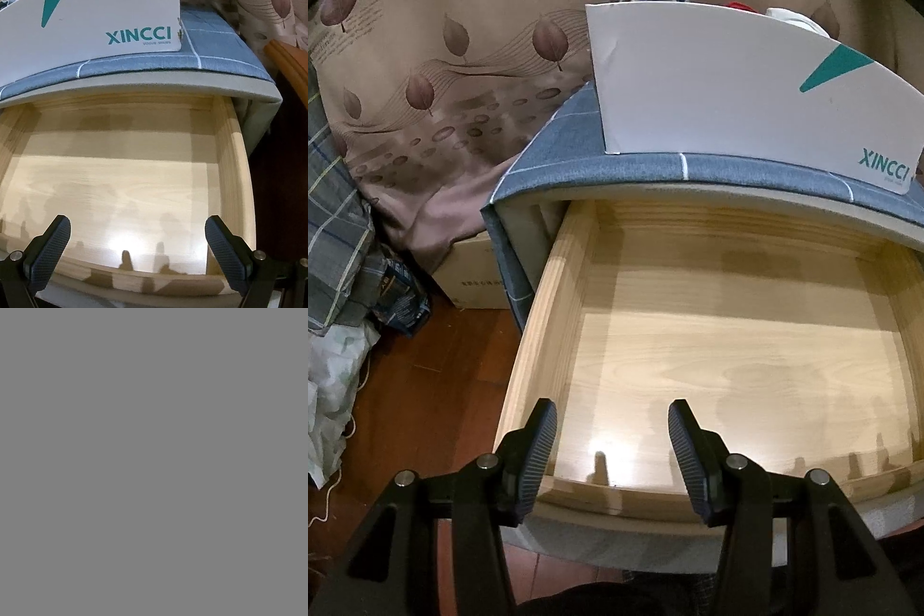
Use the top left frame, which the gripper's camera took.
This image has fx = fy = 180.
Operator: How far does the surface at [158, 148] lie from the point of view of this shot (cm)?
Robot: Roughly 28.0 cm
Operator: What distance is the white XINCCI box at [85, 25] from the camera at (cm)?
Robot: Roughly 15.0 cm
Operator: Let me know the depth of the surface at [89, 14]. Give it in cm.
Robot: Roughly 14.0 cm
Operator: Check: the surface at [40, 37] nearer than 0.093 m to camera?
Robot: Nope
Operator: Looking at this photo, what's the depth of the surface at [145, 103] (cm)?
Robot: Roughly 32.3 cm
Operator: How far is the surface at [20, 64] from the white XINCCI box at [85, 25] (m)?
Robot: Roughly 0.107 m
